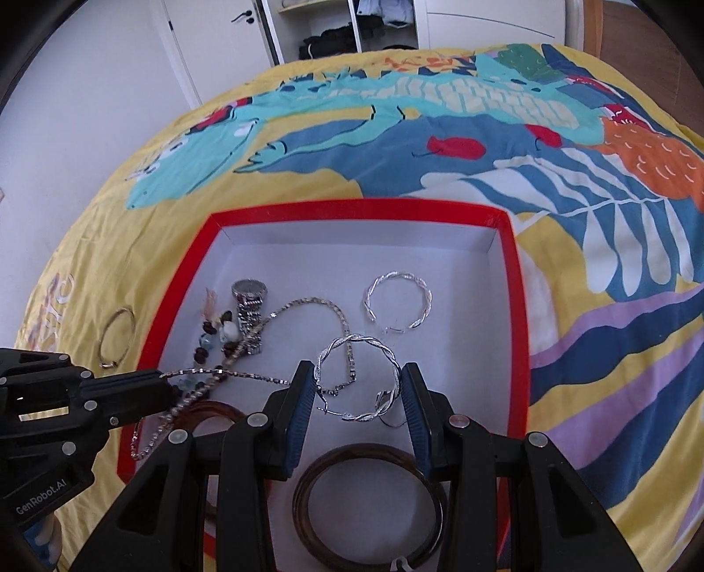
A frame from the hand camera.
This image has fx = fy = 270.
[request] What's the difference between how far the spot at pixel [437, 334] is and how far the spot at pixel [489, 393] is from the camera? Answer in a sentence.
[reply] My estimate is 2.7 cm.
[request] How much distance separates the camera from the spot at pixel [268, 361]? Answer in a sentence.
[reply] The spot at pixel [268, 361] sits about 15.1 cm away.
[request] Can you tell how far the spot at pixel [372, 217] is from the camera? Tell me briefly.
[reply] Looks like 15.9 cm.
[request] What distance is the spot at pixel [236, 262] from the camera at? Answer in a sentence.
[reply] That's 19.2 cm.
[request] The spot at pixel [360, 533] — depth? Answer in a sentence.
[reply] The spot at pixel [360, 533] sits about 9.5 cm away.
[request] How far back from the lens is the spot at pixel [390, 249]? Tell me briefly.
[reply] Approximately 17.2 cm.
